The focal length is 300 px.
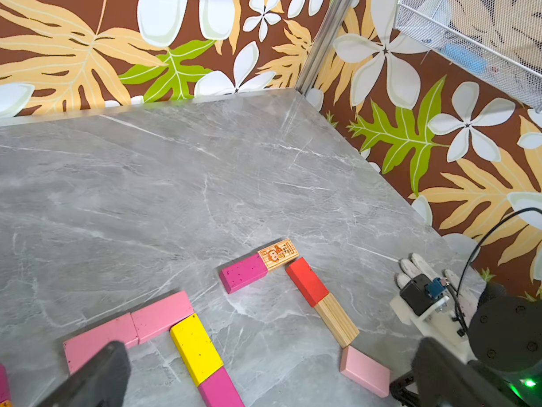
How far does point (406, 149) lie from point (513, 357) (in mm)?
542

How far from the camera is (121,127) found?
48.8cm

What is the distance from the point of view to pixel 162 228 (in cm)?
40.6

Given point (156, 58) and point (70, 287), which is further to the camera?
point (156, 58)

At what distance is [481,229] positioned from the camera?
24.51 inches

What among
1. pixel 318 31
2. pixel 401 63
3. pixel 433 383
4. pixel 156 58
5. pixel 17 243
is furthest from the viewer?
pixel 318 31

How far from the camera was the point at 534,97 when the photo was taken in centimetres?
40.4

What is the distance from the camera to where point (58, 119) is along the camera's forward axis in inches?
17.73

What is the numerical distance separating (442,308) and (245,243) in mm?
260

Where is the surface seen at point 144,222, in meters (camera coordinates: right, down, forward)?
(-0.171, 0.023, 0.402)

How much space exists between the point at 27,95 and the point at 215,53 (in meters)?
0.323

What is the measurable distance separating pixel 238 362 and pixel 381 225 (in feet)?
1.204

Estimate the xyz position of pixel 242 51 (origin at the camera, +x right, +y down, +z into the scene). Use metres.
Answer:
(-0.063, -0.308, 0.632)

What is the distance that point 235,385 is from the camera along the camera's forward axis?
328 mm

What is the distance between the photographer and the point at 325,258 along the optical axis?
18.90 inches

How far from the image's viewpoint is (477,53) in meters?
0.434

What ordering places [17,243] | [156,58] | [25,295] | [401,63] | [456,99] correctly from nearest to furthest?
1. [25,295]
2. [17,243]
3. [156,58]
4. [456,99]
5. [401,63]

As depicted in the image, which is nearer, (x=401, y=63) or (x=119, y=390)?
(x=119, y=390)

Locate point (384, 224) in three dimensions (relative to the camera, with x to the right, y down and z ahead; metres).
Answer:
(0.222, 0.037, 0.586)

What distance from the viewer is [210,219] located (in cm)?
44.3

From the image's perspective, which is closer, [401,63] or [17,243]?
[17,243]

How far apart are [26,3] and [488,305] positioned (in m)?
0.592

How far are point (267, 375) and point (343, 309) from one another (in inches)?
5.77
